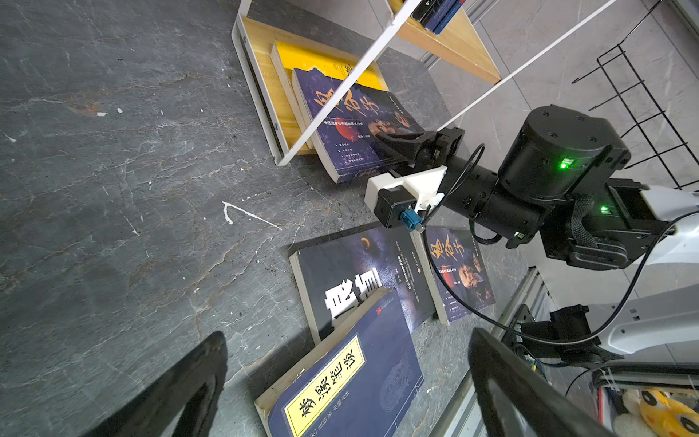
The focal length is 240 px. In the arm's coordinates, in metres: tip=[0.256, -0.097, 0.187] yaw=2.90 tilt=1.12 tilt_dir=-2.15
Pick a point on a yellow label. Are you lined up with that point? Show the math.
Yellow label: at (304, 408)
Where the gripper would land, going straight down: (239, 360)
Gap right in the picture ≈ 0.056 m
Gap up in the picture ≈ -0.035 m
Picture right, in the arm's axes = (cos(yaw), sin(yaw)) = (cos(2.90), sin(2.90)) = (-0.971, 0.239)
Picture up, in the arm's axes = (-sin(yaw), cos(yaw)) = (-0.239, -0.971)
Move = gap right × picture right + gap up × picture up = 0.056 × (-0.971, 0.239) + (-0.035) × (-0.239, -0.971) = (-0.046, 0.047) m
New position = tip + move = (0.256, -0.097) + (-0.046, 0.047) = (0.210, -0.050) m
Length of the move = √((-0.046)² + 0.047²) = 0.066 m
Lined up (within 0.02 m)? 0.066 ≥ 0.02, so no
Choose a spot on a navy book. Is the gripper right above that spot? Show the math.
Navy book: at (370, 111)
Where the gripper would land, going straight down: (239, 360)
Gap right in the picture ≈ 0.098 m
Gap up in the picture ≈ 0.294 m
Picture right, in the arm's axes = (cos(yaw), sin(yaw)) = (cos(2.90), sin(2.90)) = (-0.971, 0.239)
Picture up, in the arm's axes = (-sin(yaw), cos(yaw)) = (-0.239, -0.971)
Move = gap right × picture right + gap up × picture up = 0.098 × (-0.971, 0.239) + 0.294 × (-0.239, -0.971) = (-0.165, -0.262) m
New position = tip + move = (0.256, -0.097) + (-0.165, -0.262) = (0.091, -0.359) m
Length of the move = √((-0.165)² + (-0.262)²) = 0.310 m
Lined up (within 0.02 m)? 0.310 ≥ 0.02, so no
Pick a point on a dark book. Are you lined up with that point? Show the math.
Dark book: at (343, 267)
Where the gripper would land, going straight down: (239, 360)
Gap right in the picture ≈ 0.098 m
Gap up in the picture ≈ 0.093 m
Picture right, in the arm's axes = (cos(yaw), sin(yaw)) = (cos(2.90), sin(2.90)) = (-0.971, 0.239)
Picture up, in the arm's axes = (-sin(yaw), cos(yaw)) = (-0.239, -0.971)
Move = gap right × picture right + gap up × picture up = 0.098 × (-0.971, 0.239) + 0.093 × (-0.239, -0.971) = (-0.117, -0.067) m
New position = tip + move = (0.256, -0.097) + (-0.117, -0.067) = (0.139, -0.164) m
Length of the move = √((-0.117)² + (-0.067)²) = 0.135 m
Lined up (within 0.02 m)? 0.135 ≥ 0.02, so no
